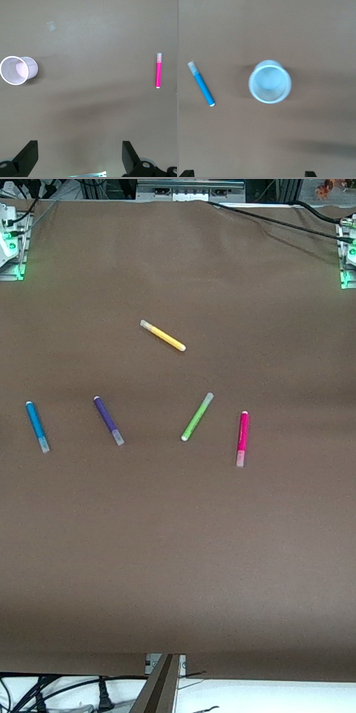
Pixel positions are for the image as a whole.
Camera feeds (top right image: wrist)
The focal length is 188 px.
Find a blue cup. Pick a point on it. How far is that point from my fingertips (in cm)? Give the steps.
Where the fingertips would meet: pixel (251, 175), depth ≈ 16.4 cm
Blue cup: pixel (270, 82), depth ≈ 50.7 cm
Forward = object depth − fingertip depth = 50.7 − 16.4 = 34.3 cm
Right of the fingertips ≈ 2.7 cm
Down from the fingertips ≈ -12.9 cm
Straight-line distance = √(forward² + right² + down²) = √(34.3² + 2.7² + (-12.9)²) = 36.7 cm
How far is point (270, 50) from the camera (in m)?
0.484
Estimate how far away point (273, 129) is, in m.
0.575
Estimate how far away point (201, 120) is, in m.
0.564
